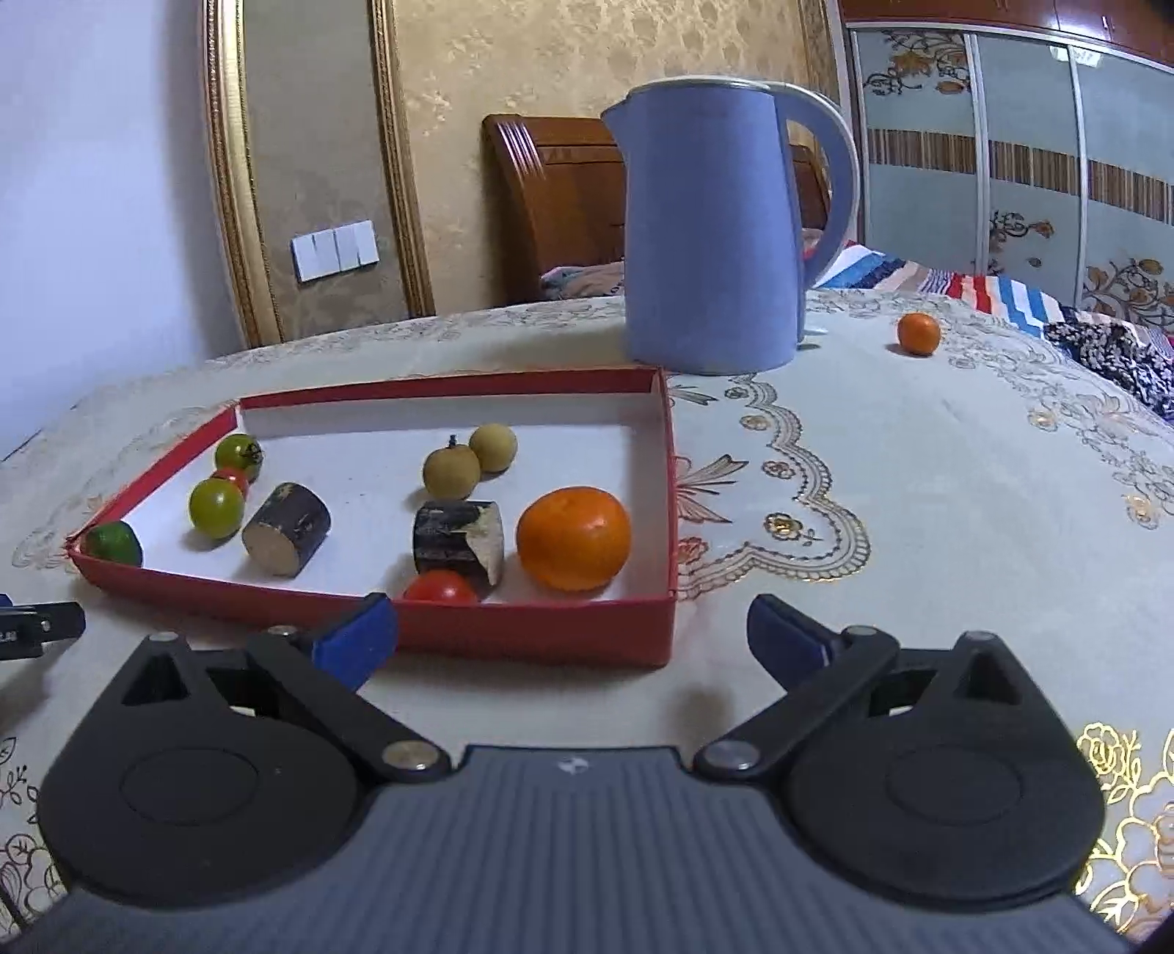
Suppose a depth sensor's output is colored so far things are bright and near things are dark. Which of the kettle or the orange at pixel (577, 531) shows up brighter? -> The kettle
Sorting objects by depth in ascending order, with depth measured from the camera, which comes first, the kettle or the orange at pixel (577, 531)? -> The orange
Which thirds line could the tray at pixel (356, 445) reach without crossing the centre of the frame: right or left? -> Left
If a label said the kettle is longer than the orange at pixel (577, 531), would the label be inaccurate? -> No
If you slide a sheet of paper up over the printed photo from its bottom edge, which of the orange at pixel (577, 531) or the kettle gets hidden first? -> The orange
